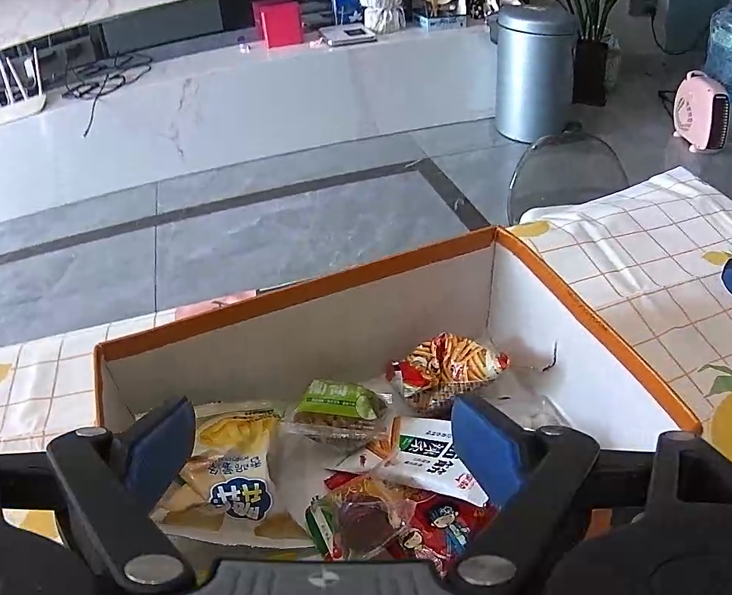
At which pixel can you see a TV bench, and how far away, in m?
[169,120], 1.456 m

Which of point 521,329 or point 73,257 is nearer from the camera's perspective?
point 521,329

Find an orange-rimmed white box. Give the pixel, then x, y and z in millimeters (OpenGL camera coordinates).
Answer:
(298, 329), at (-44, -21, -370)

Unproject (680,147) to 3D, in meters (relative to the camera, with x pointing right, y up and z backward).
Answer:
(1.037, 0.471, -1.597)

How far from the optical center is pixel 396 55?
1.552m

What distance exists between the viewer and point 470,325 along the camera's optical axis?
44.3 cm

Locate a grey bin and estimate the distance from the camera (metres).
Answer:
[534, 71], 1.485 metres

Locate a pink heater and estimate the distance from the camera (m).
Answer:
(701,112), 1.487 m

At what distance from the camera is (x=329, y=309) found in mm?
372

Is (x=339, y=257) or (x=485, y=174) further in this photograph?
(x=485, y=174)

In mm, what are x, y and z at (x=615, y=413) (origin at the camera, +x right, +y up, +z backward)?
(154, -72, -320)

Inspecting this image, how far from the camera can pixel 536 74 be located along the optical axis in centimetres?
148.8

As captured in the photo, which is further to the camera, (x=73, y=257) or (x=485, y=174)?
(x=485, y=174)

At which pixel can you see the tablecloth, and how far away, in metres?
[663,249], 0.540 metres

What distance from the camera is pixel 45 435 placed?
1.286ft

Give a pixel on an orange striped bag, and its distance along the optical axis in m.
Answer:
[454,363], 0.370 m

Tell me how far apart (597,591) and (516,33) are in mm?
1628

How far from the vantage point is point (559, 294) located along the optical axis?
347 millimetres

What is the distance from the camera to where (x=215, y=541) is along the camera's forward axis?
0.295m

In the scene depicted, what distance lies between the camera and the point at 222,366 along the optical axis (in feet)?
1.188

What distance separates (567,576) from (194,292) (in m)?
1.185

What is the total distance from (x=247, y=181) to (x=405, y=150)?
1.533 feet

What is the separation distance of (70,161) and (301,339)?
4.511ft
